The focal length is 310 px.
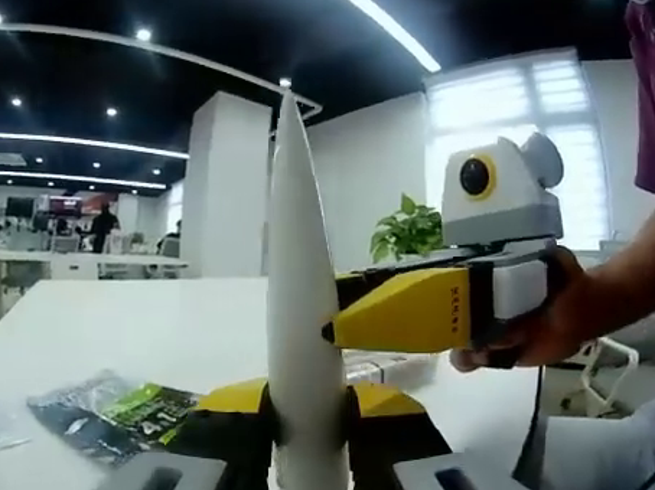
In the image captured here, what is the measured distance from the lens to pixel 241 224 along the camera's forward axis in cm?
301.6

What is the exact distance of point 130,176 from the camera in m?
4.667

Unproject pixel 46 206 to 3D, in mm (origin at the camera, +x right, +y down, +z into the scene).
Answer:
(-4382, -593, 3259)

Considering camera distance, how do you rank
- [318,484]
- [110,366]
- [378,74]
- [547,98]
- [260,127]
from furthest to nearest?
[260,127], [378,74], [547,98], [110,366], [318,484]

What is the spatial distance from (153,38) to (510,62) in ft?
10.415

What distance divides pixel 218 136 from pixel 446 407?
10.136ft

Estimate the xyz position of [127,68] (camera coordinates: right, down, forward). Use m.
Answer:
(-2.050, -1.861, 2.289)

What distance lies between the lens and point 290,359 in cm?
8.4

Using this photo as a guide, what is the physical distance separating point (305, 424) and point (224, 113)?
327.5 cm

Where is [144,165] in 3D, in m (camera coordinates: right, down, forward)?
(-3.259, -1.445, 4.659)

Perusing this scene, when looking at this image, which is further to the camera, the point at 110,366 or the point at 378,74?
the point at 378,74

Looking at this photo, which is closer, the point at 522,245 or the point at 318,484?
the point at 318,484

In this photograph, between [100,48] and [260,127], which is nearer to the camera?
[100,48]

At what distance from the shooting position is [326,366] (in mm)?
86

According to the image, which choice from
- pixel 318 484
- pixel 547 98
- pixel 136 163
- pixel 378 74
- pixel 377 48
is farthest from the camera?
pixel 136 163

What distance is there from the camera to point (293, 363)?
84 millimetres

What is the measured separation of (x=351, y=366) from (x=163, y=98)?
3.854m

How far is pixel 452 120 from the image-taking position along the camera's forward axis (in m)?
2.424

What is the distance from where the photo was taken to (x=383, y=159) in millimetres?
2929

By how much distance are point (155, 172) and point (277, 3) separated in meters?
4.119

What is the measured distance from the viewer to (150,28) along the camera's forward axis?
179.7 centimetres

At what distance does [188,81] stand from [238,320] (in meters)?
3.243

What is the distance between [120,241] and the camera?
2.725m
